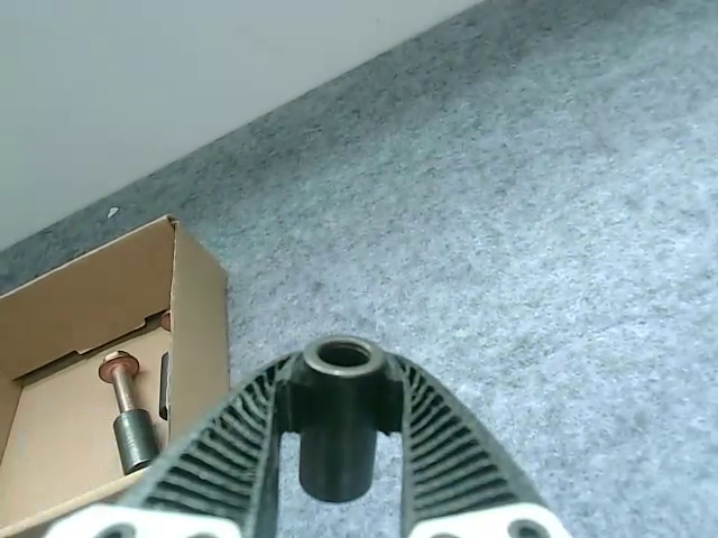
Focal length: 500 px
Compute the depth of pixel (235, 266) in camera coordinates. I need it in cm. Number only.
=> 32.3
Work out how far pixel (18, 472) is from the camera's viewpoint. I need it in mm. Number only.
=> 282
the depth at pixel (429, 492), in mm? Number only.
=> 81
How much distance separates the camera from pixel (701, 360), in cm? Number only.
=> 18.9
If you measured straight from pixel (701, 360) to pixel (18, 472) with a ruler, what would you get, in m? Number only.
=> 0.344
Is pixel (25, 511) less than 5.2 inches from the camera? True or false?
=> false
